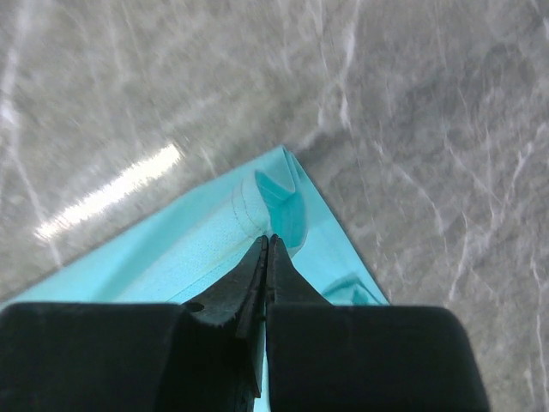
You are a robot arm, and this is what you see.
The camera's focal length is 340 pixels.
<question>how far is the surface at (x=225, y=92) from the surface at (x=521, y=216) in real life
Measure in millimetres. No need to be exact.</question>
<answer>228</answer>
<question>what depth is the surface at (x=15, y=238) at
Measure in millimetres. No need to be exact.</question>
<answer>232</answer>
<question>Depth of the surface at (x=521, y=216) from the viewer? Measure in millimetres. No need to be exact.</question>
<answer>243</answer>
<question>distance from camera to the surface at (x=225, y=92)? Measure in millimetres. No need to be exact.</question>
<answer>216</answer>
<question>How far does the surface at (x=39, y=16) lie from the point of view of this shot? Measure in millimetres. No need to be exact.</question>
<answer>202</answer>
